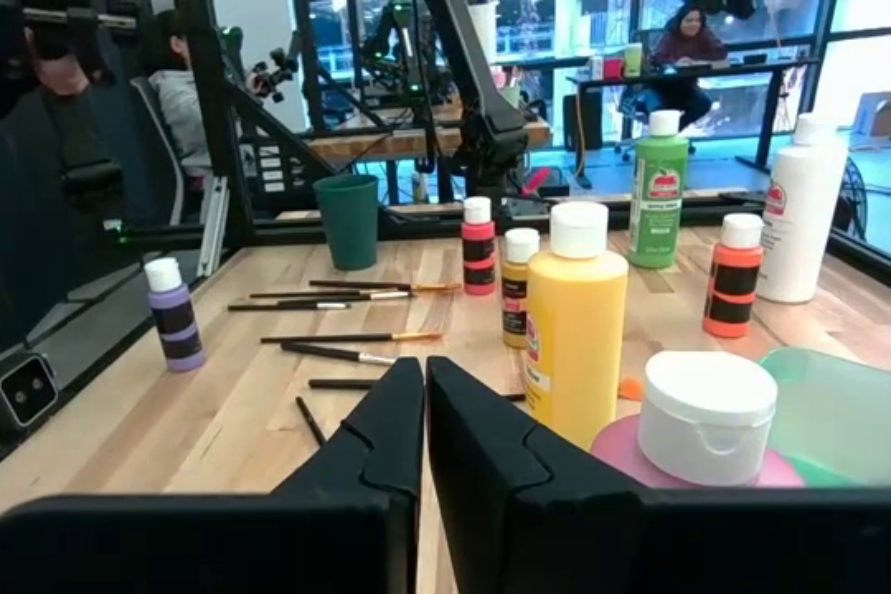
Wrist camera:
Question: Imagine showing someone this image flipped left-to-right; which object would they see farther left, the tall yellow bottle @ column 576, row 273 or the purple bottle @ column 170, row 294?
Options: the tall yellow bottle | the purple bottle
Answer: the tall yellow bottle

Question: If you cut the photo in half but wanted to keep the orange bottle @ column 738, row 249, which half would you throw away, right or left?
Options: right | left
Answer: left

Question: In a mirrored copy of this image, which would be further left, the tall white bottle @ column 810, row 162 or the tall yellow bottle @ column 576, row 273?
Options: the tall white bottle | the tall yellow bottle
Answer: the tall white bottle

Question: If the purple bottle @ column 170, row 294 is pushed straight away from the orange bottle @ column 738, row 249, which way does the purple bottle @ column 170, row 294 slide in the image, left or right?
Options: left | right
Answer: left

